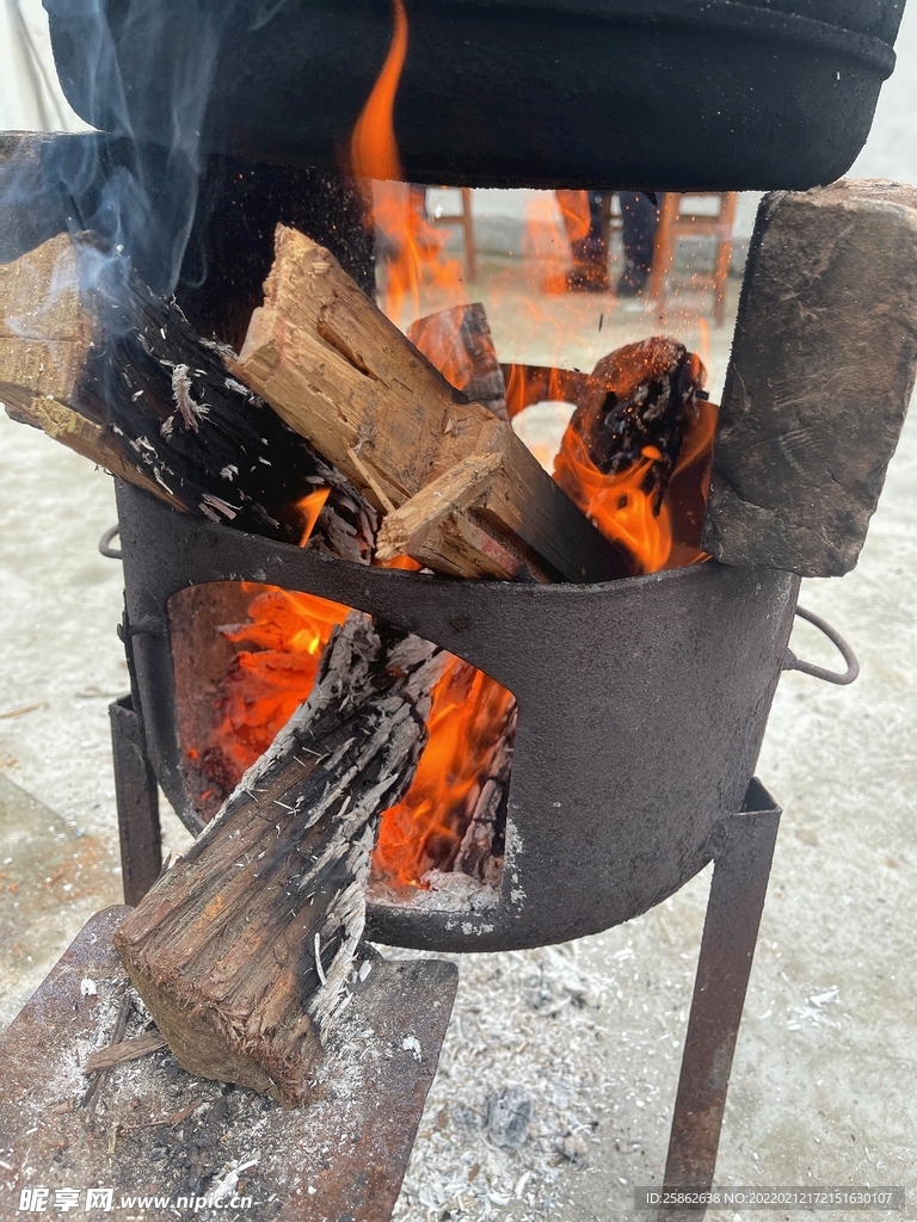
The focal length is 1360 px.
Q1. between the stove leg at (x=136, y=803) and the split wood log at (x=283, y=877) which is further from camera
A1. the stove leg

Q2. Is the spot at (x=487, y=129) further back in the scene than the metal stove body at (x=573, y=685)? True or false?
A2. false

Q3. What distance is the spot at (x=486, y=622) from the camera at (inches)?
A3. about 28.3 inches

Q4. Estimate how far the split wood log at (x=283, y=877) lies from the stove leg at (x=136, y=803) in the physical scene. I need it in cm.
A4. about 25.5 centimeters

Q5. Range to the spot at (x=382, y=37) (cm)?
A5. about 61.7 centimeters

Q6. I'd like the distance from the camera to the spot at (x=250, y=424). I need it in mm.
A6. about 718 millimeters

